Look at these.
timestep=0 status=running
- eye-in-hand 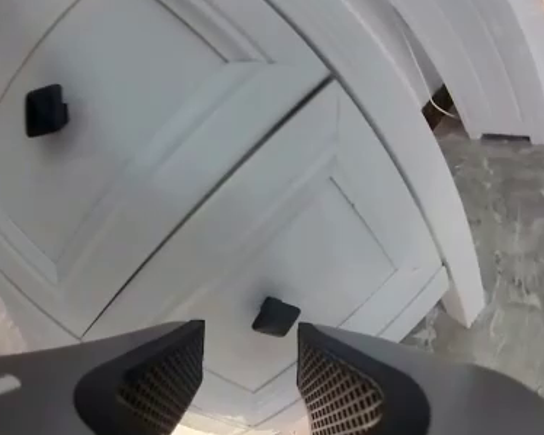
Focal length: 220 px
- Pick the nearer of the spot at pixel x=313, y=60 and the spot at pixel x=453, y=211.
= spot at pixel x=313, y=60
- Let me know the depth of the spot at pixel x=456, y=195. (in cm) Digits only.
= 19.8
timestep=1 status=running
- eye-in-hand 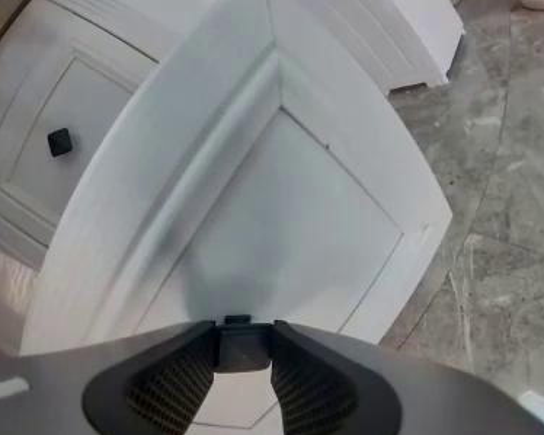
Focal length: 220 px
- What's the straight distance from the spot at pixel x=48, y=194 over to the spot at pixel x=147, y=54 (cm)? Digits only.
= 22.5
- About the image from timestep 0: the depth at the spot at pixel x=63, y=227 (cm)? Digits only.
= 11.7
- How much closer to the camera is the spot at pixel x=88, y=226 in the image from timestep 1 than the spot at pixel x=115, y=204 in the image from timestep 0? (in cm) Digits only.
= 4.5
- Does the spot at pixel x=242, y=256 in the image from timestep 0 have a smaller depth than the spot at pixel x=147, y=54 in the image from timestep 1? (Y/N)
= Y
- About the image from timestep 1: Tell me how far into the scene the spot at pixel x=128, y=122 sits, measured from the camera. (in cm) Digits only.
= 7.6
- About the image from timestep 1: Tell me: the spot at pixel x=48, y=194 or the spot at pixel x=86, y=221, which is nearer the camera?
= spot at pixel x=86, y=221
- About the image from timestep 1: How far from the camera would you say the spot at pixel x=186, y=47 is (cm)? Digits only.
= 7.8
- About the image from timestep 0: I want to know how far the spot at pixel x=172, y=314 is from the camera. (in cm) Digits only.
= 15.3
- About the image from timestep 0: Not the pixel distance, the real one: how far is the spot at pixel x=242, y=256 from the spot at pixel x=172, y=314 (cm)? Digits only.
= 7.4
